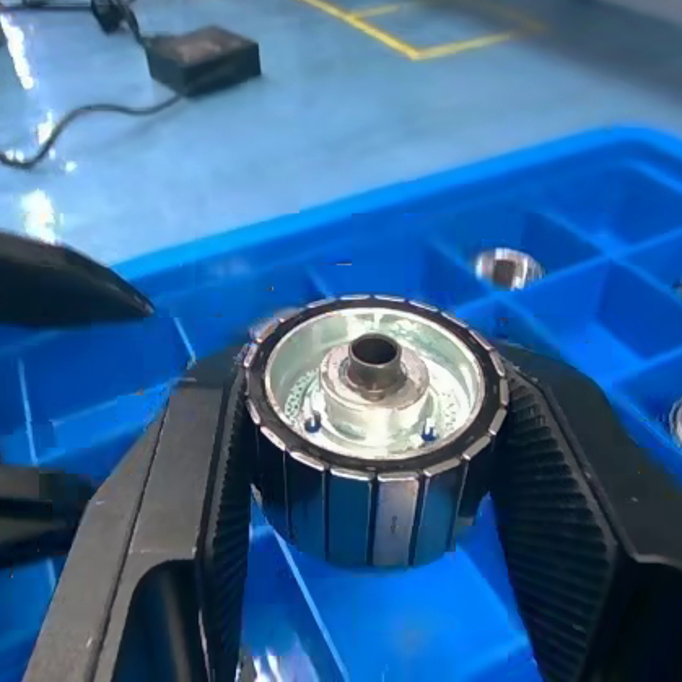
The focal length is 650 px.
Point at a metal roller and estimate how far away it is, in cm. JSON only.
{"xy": [376, 397], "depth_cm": 8.1}
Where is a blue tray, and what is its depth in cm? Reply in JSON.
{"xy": [604, 249], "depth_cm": 25.5}
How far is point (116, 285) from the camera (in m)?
0.18
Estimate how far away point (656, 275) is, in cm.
26.6
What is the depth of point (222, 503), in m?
0.07
